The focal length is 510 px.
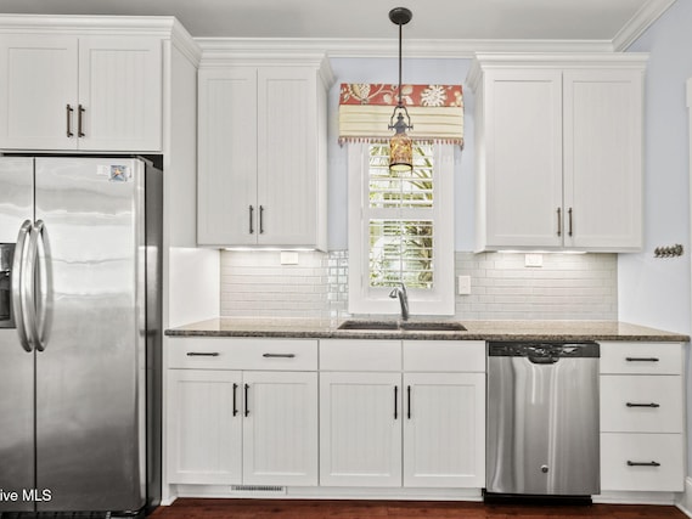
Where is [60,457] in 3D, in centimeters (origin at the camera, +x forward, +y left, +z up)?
(245, 141, -97)

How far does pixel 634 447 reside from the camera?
105 inches

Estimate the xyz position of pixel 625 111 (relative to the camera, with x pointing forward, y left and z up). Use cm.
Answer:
(303, -164, 87)

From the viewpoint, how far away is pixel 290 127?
306cm

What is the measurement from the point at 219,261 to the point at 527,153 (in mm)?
2068

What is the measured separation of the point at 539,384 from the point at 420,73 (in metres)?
2.11

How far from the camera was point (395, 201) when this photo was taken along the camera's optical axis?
3399mm

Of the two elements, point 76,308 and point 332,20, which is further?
point 332,20

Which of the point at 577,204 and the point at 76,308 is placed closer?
the point at 76,308

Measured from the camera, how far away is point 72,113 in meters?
2.68

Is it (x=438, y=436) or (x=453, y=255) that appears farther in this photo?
(x=453, y=255)

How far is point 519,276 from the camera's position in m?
3.39

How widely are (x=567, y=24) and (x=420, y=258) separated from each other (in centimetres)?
168

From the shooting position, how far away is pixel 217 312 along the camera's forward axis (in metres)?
3.38

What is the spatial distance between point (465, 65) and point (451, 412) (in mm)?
2246

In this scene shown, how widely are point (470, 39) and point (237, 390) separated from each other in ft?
8.62

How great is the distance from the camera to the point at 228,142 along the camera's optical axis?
3052 millimetres

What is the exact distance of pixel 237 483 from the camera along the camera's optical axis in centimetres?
271

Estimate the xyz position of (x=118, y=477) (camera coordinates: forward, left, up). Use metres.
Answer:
(2.47, 1.12, -1.08)

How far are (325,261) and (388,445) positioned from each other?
1.26 m

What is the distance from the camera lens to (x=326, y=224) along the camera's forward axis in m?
3.37
